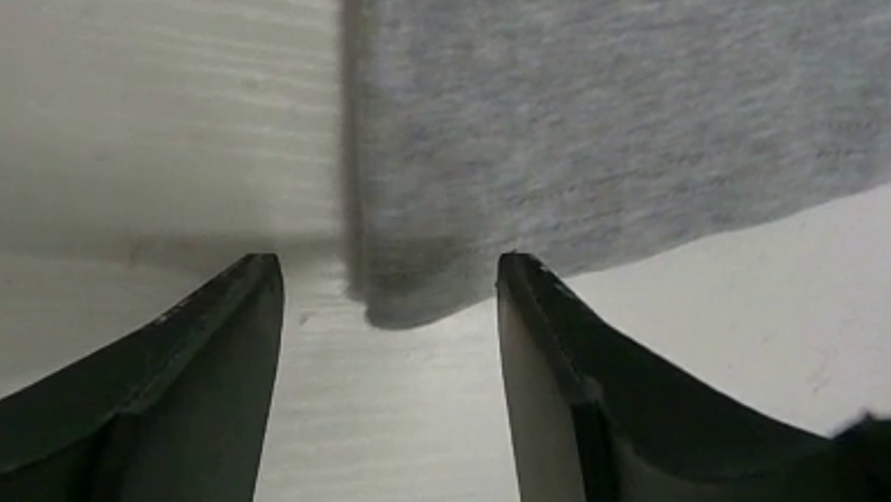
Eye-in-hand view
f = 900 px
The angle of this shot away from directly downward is 35°.
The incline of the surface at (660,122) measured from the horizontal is 1°.
